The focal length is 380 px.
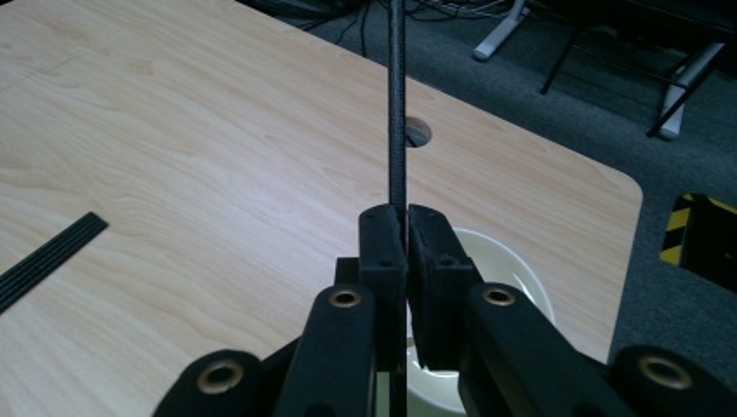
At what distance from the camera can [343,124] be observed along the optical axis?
423mm

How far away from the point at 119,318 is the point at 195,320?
0.189 feet

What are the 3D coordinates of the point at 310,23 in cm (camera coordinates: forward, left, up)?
(167.3, 25.3, 83.0)

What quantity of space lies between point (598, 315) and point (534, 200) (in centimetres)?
12.2

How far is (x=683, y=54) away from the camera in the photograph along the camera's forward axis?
1.764m

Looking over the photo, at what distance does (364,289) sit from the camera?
0.243ft

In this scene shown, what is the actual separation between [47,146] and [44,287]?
0.517 feet

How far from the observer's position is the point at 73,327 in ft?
0.919

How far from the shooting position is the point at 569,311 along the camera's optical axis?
0.321 m

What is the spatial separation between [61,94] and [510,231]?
498 mm

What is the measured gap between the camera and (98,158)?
36.7cm

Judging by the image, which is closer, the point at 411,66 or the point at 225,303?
the point at 225,303

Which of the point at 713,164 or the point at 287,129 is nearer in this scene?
the point at 287,129

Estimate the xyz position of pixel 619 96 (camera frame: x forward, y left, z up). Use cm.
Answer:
(156.6, -105.7, 47.5)

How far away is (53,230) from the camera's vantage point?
1.056 feet

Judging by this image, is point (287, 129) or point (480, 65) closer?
point (287, 129)

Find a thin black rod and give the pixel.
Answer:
(397,105)

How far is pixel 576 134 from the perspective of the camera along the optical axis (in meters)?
1.410
